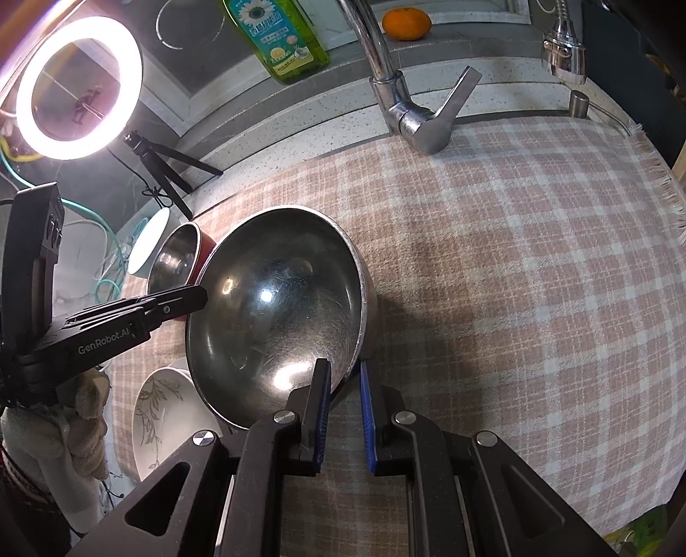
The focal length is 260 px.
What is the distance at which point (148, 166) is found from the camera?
32.1cm

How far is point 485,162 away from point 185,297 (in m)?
0.28

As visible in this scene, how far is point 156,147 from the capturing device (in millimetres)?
315

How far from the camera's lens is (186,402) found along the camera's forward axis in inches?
8.45

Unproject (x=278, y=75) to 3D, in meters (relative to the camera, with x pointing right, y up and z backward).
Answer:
(-0.101, 0.335, -0.287)

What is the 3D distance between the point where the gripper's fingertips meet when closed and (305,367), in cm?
5.3

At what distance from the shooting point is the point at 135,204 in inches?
18.87

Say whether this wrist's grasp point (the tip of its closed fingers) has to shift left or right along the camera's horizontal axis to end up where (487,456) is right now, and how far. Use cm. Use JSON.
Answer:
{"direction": "right", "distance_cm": 3.9}

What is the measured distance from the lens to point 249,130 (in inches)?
14.56

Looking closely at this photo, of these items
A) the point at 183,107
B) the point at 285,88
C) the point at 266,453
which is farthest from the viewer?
the point at 183,107

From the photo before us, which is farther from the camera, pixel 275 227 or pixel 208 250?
pixel 208 250

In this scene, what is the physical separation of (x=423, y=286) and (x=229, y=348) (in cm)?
15.7

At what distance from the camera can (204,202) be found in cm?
43.1

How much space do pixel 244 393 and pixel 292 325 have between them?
2.48 inches

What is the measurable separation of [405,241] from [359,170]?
10.5cm

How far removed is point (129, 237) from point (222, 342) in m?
0.57

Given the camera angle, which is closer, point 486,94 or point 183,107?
point 486,94

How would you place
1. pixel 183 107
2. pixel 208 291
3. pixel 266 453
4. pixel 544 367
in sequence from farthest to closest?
pixel 183 107, pixel 208 291, pixel 544 367, pixel 266 453

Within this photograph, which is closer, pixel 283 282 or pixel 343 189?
pixel 283 282

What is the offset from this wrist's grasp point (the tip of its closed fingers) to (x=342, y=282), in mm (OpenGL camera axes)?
(-2, 45, -37)

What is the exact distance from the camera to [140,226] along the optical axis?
0.49m

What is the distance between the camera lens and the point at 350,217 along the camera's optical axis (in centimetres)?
23.9

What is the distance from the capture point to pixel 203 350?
0.18 meters

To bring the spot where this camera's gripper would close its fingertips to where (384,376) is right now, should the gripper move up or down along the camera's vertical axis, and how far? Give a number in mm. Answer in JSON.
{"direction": "down", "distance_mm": 22}

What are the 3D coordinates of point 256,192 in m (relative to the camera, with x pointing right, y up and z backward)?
(-0.115, 0.135, -0.311)

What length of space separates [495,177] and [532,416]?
0.663ft

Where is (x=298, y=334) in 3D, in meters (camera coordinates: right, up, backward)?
(-0.032, -0.026, -0.181)
